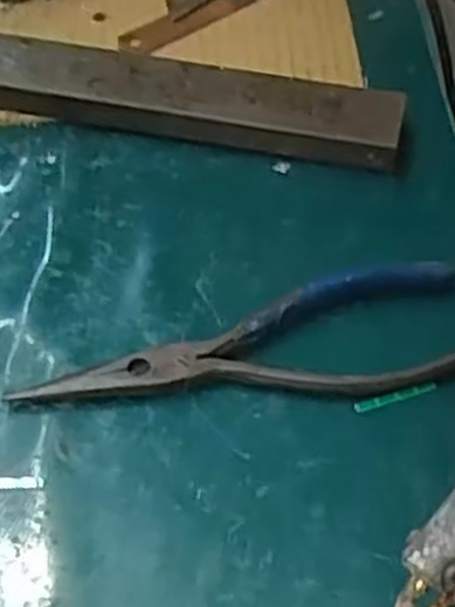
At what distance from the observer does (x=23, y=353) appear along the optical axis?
31.0 centimetres

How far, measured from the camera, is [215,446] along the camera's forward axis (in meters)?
0.288

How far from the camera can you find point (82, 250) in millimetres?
342

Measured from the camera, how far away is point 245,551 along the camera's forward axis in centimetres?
26.4

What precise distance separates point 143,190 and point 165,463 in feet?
0.410

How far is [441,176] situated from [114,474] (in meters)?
0.180

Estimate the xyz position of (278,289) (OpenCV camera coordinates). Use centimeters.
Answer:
(1.9, -0.5, 32.7)

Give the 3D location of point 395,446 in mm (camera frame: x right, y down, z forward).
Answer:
(55, 47, 289)

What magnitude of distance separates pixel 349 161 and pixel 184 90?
7.2 centimetres

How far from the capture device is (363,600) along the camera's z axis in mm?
255

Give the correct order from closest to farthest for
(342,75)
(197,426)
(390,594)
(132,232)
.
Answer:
(390,594), (197,426), (132,232), (342,75)

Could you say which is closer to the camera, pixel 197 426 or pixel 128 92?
pixel 197 426

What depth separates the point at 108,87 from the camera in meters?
0.373

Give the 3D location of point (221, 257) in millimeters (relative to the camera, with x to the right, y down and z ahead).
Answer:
(-2, -17, 337)

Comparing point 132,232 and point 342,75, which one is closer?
point 132,232

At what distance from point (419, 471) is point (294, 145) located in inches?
5.81

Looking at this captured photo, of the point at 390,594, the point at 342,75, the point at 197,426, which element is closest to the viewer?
the point at 390,594

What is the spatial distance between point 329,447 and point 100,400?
7.8 cm

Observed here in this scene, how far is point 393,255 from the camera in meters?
0.329

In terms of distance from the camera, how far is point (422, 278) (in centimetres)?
32.0

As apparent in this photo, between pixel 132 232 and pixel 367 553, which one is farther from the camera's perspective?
pixel 132 232

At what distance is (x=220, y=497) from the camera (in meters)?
0.277

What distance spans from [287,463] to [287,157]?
0.139 m
